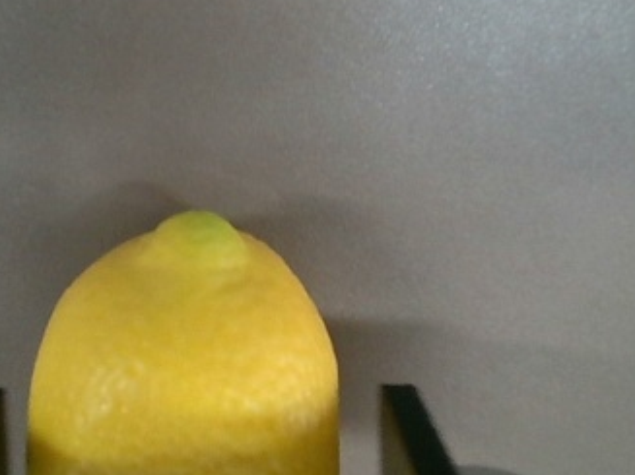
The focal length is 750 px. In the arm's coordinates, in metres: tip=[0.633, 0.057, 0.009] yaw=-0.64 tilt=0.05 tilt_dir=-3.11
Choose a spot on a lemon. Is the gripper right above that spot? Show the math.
Lemon: at (183, 452)
Going straight down, the gripper lands at: (192, 409)
Offset right in the picture ≈ 0.003 m
Offset up in the picture ≈ 0.016 m (as if seen from straight overhead; perspective puts the point's pixel below the landing spot)
Picture right, in the arm's axes = (cos(yaw), sin(yaw)) = (cos(-0.64), sin(-0.64)) = (0.802, -0.597)
Picture up, in the arm's axes = (-sin(yaw), cos(yaw)) = (0.597, 0.802)
Move = offset right * picture right + offset up * picture up = 0.003 * (0.802, -0.597) + 0.016 * (0.597, 0.802) = (0.012, 0.011) m
Target = tip + move = (0.633, 0.057) + (0.012, 0.011) = (0.645, 0.068) m
Length of the move = sqrt(0.012^2 + 0.011^2) = 0.016 m
Lined up (within 0.02 m)? 0.016 < 0.02, so yes
